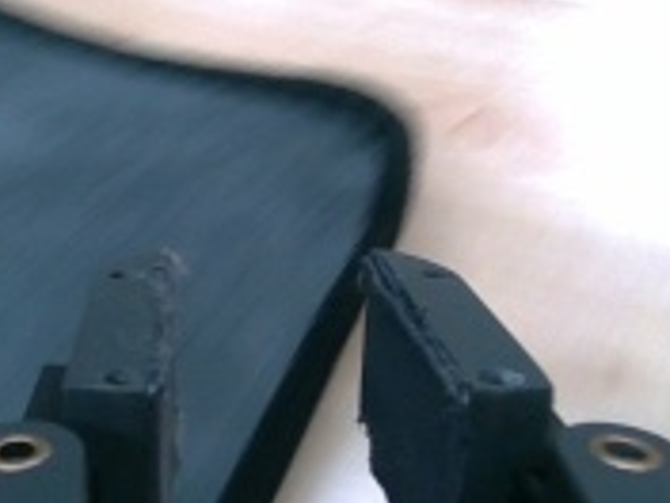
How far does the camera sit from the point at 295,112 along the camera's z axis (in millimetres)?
227

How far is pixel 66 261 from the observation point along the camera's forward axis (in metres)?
0.197

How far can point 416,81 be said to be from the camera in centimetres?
23.3

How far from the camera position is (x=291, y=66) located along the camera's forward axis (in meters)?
0.237

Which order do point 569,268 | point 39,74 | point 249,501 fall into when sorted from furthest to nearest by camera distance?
point 39,74, point 569,268, point 249,501

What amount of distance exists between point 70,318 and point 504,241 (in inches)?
4.04

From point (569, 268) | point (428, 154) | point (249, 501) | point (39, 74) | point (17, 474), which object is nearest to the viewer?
point (17, 474)

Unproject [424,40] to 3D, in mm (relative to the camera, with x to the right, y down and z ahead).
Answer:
(24, -60, 243)

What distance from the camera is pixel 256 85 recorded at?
0.765 feet

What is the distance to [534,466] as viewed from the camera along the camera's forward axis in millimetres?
78

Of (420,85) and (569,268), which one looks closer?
(569,268)

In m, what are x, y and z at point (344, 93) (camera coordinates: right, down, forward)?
(0.002, -0.043, 0.230)

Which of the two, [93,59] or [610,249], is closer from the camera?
[610,249]

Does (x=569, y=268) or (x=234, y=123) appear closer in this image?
(x=569, y=268)

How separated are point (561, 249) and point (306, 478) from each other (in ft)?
0.261

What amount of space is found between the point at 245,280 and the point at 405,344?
0.355 ft

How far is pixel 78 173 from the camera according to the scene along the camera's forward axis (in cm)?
21.5

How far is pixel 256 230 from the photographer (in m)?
0.203

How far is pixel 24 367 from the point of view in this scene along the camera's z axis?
0.588 ft

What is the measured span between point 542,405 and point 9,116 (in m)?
0.195

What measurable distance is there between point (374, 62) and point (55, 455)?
0.616ft

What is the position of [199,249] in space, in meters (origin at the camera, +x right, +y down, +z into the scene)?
(-0.033, 0.000, 0.199)

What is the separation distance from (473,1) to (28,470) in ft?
0.713
